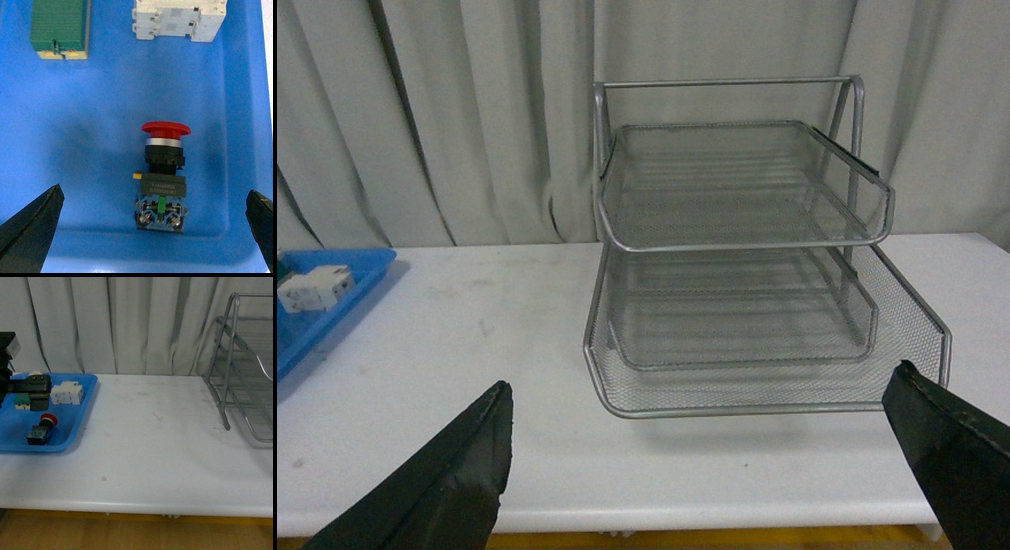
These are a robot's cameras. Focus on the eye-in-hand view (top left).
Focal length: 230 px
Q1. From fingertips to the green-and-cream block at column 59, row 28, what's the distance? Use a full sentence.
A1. The straight-line distance between the gripper tips and the green-and-cream block at column 59, row 28 is 155 millimeters.

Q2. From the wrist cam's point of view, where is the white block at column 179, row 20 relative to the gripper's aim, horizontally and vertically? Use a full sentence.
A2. Along its own axes, the gripper should go toward the white block at column 179, row 20 by 33 millimeters right and 61 millimeters up.

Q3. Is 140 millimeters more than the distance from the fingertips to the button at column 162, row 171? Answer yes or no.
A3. yes

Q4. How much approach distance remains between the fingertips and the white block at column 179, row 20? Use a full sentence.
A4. In the pointing direction, the distance still to close between the jaws and the white block at column 179, row 20 is 142 millimeters.

